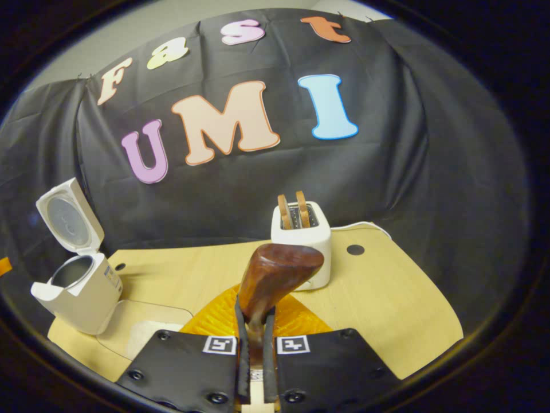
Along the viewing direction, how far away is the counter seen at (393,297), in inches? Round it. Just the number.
12

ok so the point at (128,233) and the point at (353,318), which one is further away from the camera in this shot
point at (128,233)

